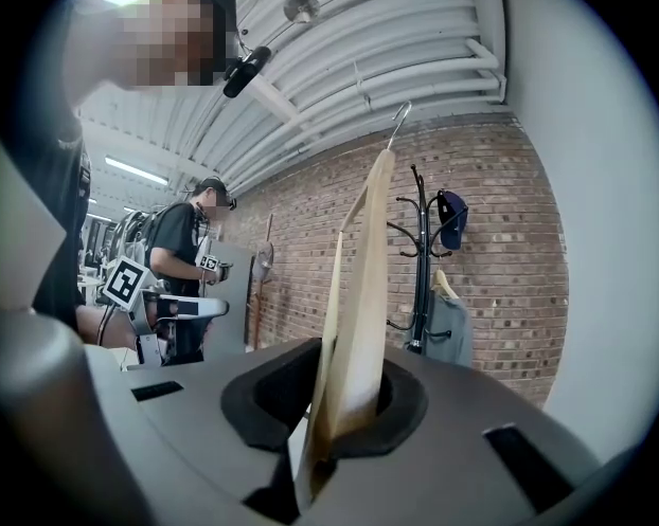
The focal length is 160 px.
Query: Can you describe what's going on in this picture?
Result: A gripper's-eye view shows a wooden hanger held up close in a room with a brick wall, a coat stand and people holding devices with square black-and-white markers.
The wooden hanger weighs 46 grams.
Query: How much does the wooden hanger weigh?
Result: 46 grams
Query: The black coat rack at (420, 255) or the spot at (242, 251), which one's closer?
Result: the black coat rack at (420, 255)
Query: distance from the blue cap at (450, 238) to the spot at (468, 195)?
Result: 39.9 centimeters
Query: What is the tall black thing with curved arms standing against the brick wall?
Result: It is a coat rack.
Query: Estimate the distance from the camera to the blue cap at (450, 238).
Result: 65.4 centimeters
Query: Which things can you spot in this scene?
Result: Wooden hanger, coat stand, cap, hanging garment, brick wall, ceiling pipes, people, marker-covered devices
